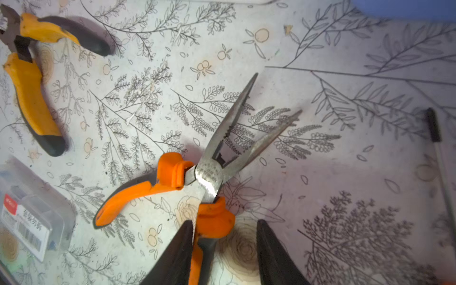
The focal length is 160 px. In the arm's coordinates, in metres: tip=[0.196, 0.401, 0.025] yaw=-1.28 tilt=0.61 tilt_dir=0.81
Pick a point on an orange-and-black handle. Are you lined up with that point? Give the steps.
Orange-and-black handle: pixel (171, 167)
Going straight down, the gripper lands at: (223, 230)
Gap right in the picture ≈ -0.029 m
Gap up in the picture ≈ 0.035 m
Picture right, in the arm's axes = (cos(yaw), sin(yaw)) = (cos(-1.28), sin(-1.28)) = (0.287, -0.958)
Picture up, in the arm's axes = (-sin(yaw), cos(yaw)) = (0.958, 0.287)
Move = gap right * picture right + gap up * picture up = -0.029 * (0.287, -0.958) + 0.035 * (0.958, 0.287) = (0.025, 0.038) m
New position = tip + move = (0.196, 0.401) + (0.025, 0.038) = (0.221, 0.439) m
Distance to move = sqrt(0.025^2 + 0.038^2) = 0.045 m
Lined up (within 0.02 m)? 0.045 >= 0.02, so no
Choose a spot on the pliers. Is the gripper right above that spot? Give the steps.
Pliers: pixel (48, 29)
Going straight down, the gripper lands at: (223, 230)
Gap right in the picture ≈ -0.156 m
Gap up in the picture ≈ 0.142 m
Picture right, in the arm's axes = (cos(yaw), sin(yaw)) = (cos(-1.28), sin(-1.28)) = (0.287, -0.958)
Picture up, in the arm's axes = (-sin(yaw), cos(yaw)) = (0.958, 0.287)
Move = gap right * picture right + gap up * picture up = -0.156 * (0.287, -0.958) + 0.142 * (0.958, 0.287) = (0.091, 0.190) m
New position = tip + move = (0.196, 0.401) + (0.091, 0.190) = (0.287, 0.591) m
Distance to move = sqrt(0.091^2 + 0.190^2) = 0.211 m
Lined up (within 0.02 m)? 0.211 >= 0.02, so no
